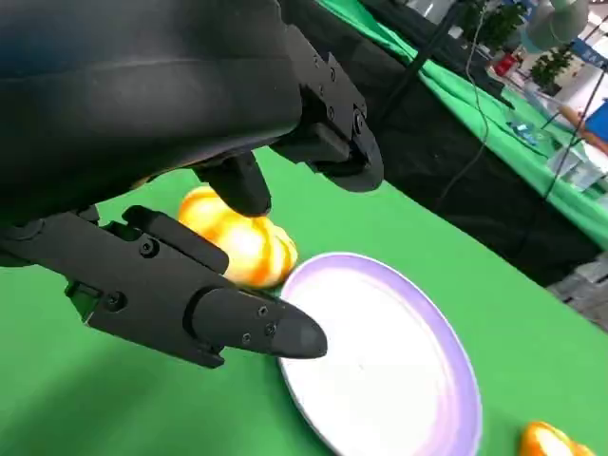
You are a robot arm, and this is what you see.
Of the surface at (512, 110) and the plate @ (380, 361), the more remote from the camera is the surface at (512, 110).
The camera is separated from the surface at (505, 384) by 0.383 metres.
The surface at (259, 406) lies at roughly 0.248 metres from the camera.
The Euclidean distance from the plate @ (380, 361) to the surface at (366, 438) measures 0.068 metres.
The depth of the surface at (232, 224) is 0.278 metres.
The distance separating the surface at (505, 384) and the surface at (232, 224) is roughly 0.325 metres.
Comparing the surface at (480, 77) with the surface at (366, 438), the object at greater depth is the surface at (480, 77).
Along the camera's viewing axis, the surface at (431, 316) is 0.368 metres out.
